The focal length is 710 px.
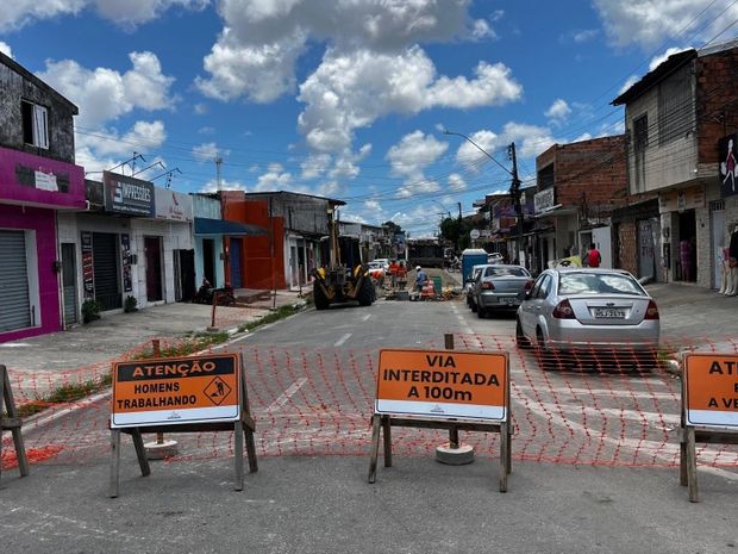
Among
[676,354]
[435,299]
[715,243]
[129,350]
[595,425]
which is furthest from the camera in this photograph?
[435,299]

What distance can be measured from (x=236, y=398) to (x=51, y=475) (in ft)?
6.00

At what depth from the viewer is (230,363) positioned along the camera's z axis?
5682 mm

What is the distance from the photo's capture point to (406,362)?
5700 millimetres

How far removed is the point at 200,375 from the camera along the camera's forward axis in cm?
568

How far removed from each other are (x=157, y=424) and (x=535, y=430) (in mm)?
3673

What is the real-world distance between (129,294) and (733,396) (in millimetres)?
19784

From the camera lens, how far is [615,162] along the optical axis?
3874cm

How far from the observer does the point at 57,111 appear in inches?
742

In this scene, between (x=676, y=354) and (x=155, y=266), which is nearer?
(x=676, y=354)

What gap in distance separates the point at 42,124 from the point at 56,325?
5.12 metres

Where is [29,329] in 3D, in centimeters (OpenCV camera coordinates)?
(-781, 120, 1637)

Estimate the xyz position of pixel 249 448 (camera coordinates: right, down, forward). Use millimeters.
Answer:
(-976, 1399, 5786)

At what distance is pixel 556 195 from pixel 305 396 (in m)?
31.4

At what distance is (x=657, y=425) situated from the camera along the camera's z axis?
7.19 m

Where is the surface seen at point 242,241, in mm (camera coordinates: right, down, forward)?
(-6372, -1795, 35646)

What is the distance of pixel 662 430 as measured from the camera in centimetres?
700

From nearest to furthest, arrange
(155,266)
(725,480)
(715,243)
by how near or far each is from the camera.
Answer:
(725,480), (715,243), (155,266)

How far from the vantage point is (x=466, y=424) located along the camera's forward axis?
5.49 metres

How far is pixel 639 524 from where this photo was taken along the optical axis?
444 centimetres

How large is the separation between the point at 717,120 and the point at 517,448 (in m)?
16.3

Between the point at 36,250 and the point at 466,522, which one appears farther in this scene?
the point at 36,250

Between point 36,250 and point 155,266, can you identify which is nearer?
point 36,250
